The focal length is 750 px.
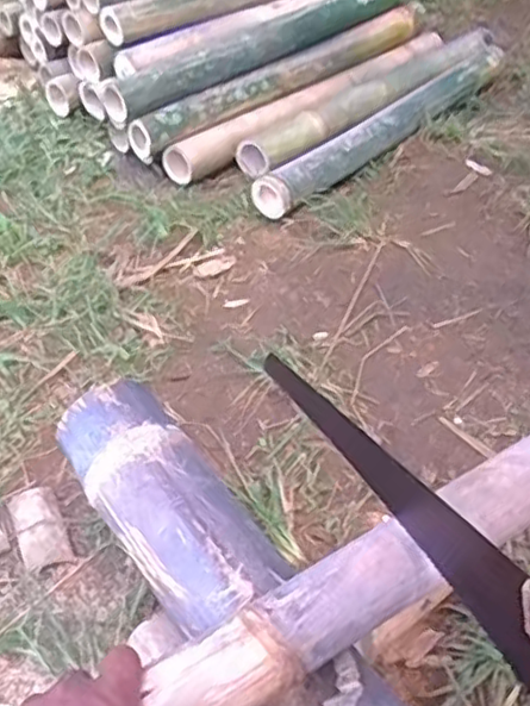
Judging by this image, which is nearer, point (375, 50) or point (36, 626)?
point (36, 626)

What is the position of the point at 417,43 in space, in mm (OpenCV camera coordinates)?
(332, -674, 1610)

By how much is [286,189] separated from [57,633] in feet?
2.291

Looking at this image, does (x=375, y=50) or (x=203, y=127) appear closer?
(x=203, y=127)

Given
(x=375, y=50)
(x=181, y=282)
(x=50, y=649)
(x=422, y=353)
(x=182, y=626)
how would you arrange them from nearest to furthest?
(x=182, y=626) → (x=50, y=649) → (x=422, y=353) → (x=181, y=282) → (x=375, y=50)

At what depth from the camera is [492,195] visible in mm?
1189

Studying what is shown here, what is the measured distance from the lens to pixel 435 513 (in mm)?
506

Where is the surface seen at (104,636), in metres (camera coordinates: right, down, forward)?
(-0.153, 0.270, 0.724)

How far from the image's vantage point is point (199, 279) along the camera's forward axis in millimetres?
1117

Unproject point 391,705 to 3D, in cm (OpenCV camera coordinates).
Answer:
(8.7, 24.2, 51.7)

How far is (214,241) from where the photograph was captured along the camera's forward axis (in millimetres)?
1159

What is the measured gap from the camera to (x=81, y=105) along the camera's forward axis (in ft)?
4.707

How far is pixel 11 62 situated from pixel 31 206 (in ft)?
1.945

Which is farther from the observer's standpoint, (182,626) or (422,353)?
(422,353)

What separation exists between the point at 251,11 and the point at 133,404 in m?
1.064

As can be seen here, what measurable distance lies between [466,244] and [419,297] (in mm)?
146

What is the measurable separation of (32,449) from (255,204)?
0.523m

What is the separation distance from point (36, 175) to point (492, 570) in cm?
108.9

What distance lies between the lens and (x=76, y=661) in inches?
26.69

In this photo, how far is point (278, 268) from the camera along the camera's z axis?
1113 millimetres

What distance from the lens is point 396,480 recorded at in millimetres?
537

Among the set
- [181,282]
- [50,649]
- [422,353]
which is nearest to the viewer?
[50,649]

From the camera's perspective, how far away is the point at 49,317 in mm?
1037
